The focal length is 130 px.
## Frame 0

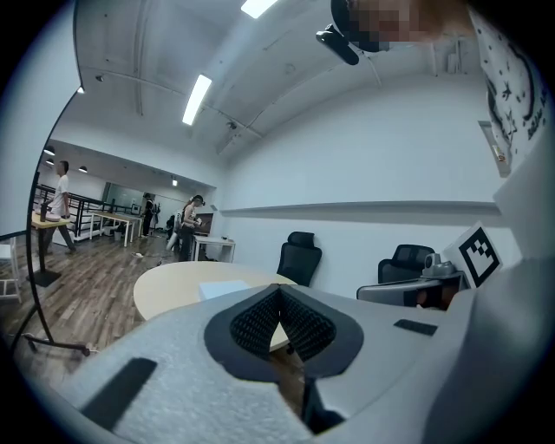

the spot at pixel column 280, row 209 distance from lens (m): 1.93
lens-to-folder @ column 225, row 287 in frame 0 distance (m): 0.56
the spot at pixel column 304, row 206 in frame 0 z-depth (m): 1.57
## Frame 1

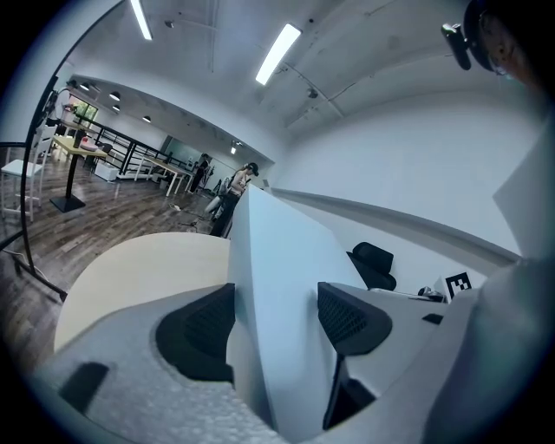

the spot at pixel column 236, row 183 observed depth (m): 2.14
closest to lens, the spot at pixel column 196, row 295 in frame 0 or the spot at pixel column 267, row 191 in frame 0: spot at pixel column 196, row 295 in frame 0
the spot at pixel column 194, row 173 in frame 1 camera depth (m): 4.55
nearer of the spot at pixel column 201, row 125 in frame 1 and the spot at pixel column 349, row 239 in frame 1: spot at pixel column 349, row 239 in frame 1
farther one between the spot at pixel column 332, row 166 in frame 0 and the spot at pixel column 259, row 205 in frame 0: spot at pixel column 259, row 205 in frame 0
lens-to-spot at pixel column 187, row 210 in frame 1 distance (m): 2.87
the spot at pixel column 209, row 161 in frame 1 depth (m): 4.65
